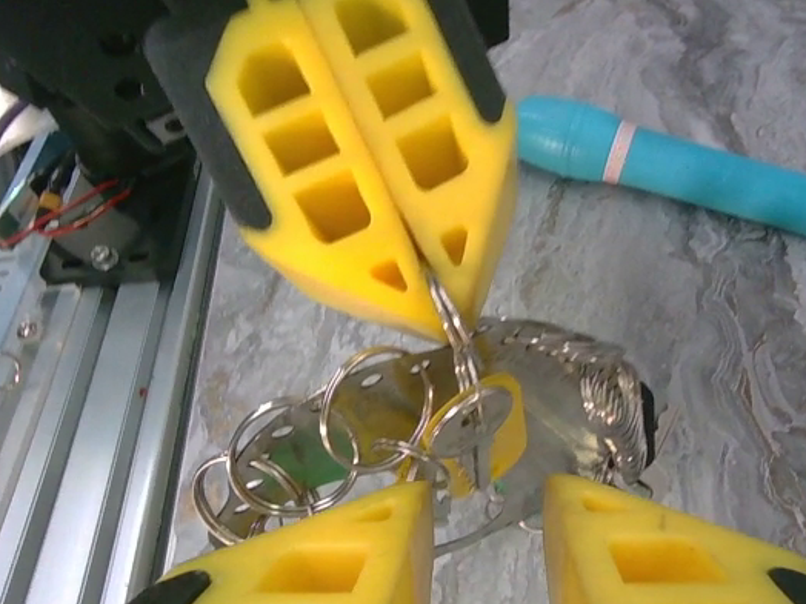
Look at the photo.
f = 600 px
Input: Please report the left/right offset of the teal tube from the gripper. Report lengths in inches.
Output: Right 2.1 inches
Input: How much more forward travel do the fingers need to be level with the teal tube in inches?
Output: 10.9 inches
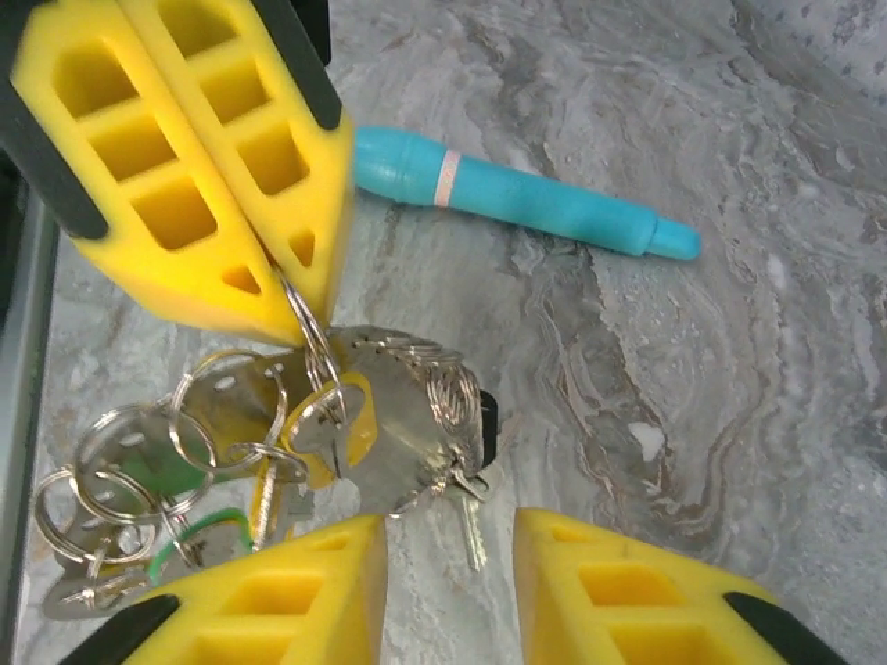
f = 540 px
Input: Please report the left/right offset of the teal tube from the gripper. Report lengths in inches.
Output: Left 1.0 inches
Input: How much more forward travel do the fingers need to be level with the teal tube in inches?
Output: 11.1 inches
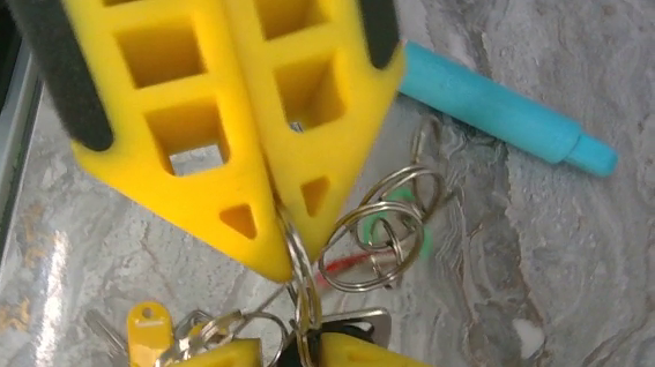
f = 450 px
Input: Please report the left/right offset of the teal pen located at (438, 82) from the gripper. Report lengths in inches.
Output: Right 4.0 inches
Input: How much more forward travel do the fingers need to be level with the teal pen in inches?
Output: 9.3 inches
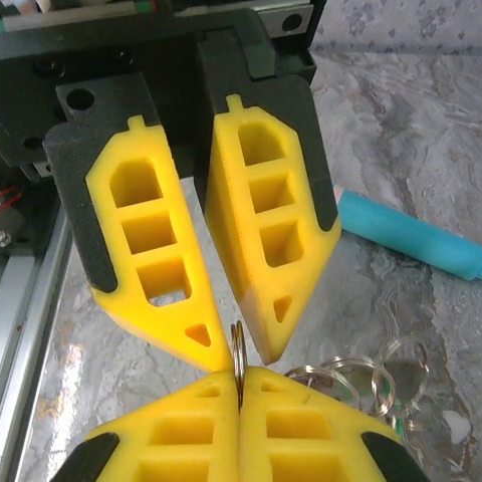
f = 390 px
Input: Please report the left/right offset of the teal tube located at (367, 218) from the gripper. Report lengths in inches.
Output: Right 4.5 inches
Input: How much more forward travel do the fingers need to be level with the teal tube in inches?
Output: 9.8 inches
